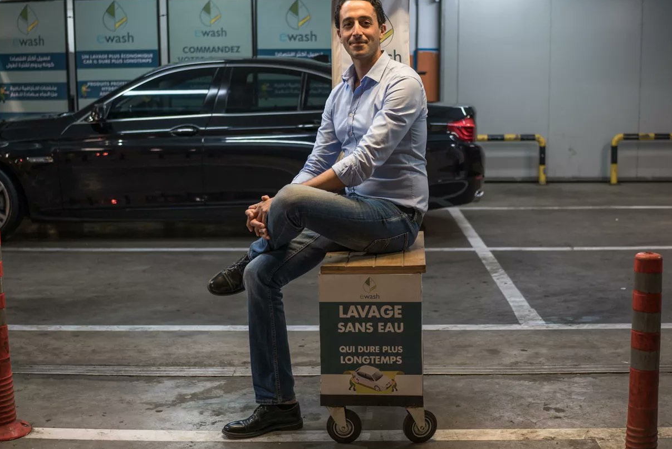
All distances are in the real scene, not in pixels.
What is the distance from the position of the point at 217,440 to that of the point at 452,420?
990 mm

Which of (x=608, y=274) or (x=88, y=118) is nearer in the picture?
(x=608, y=274)

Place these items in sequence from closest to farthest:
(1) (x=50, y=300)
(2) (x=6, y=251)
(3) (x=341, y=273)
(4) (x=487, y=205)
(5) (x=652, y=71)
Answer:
(3) (x=341, y=273), (1) (x=50, y=300), (2) (x=6, y=251), (4) (x=487, y=205), (5) (x=652, y=71)

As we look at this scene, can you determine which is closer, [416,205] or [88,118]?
[416,205]

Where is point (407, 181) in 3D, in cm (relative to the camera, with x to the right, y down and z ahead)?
(29, -17, 339)

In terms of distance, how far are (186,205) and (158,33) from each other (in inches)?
220

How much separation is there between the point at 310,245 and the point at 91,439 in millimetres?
1197

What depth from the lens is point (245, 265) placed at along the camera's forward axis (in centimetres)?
344

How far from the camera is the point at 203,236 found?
8044 millimetres

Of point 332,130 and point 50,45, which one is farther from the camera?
point 50,45

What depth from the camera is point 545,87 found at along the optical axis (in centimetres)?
1208

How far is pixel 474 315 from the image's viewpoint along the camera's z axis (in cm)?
523

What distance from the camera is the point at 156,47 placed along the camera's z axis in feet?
40.2

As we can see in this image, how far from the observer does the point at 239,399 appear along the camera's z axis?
3.89 meters

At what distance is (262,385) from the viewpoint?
3444mm

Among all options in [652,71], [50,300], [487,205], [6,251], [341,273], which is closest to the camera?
[341,273]

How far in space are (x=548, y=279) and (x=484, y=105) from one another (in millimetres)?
6360

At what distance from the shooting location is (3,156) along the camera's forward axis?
7.43 metres

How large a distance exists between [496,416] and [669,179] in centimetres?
969

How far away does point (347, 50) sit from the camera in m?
3.37

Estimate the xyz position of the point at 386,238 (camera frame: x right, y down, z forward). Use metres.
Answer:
(0.20, 0.06, 3.33)

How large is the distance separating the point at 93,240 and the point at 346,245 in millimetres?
5131

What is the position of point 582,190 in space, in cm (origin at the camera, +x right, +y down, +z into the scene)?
(333, -46, 1130)
